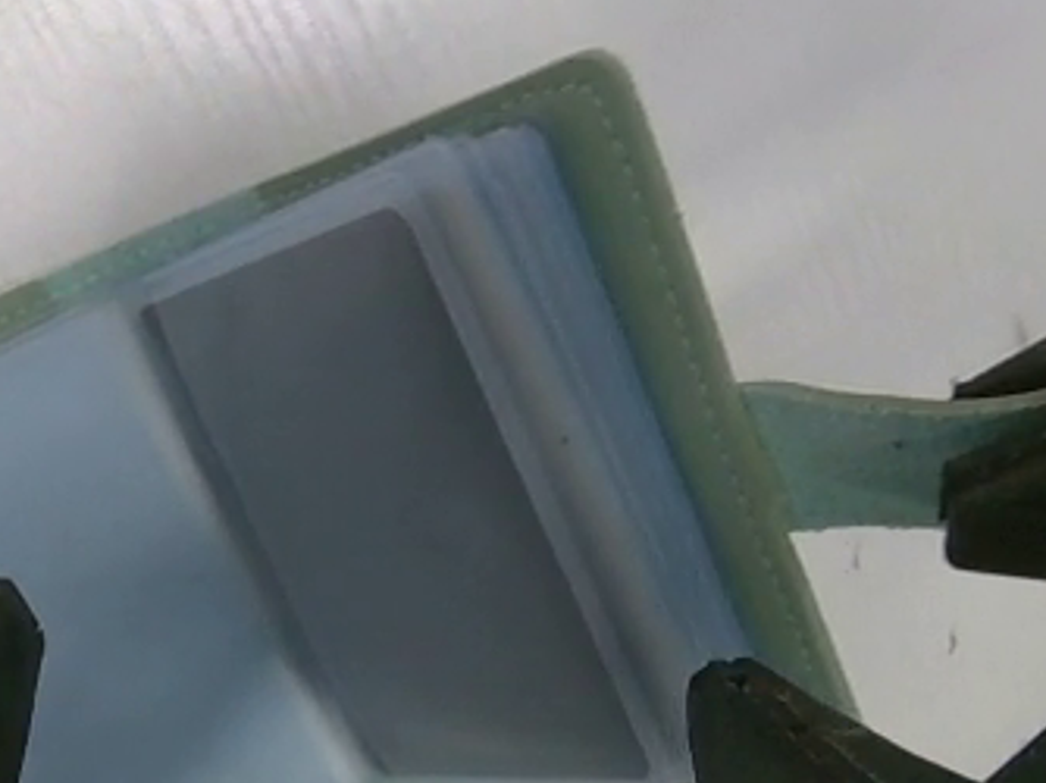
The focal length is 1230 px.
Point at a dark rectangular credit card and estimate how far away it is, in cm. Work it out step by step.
Location: (383, 505)
Opposite edges: (269, 255), (505, 781)
Span in the image = sqrt((505 - 269)**2 + (781 - 255)**2) = 577 px
True span ~ 8.6 cm
Depth = focal length * true span / span in the image = 1230 * 8.6 / 577 = 18.3 cm
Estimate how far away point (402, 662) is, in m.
0.187
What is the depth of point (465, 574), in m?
0.170
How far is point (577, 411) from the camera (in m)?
0.148
